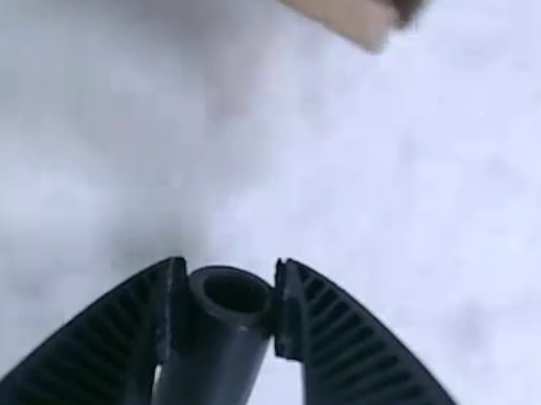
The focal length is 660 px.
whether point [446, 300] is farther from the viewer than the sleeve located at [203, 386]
yes

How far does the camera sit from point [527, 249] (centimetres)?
14.9 centimetres

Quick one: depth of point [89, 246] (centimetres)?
14.6 centimetres

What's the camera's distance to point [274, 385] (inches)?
6.4 inches

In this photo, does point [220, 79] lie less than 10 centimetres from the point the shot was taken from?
no

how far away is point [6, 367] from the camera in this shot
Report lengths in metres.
0.159 metres

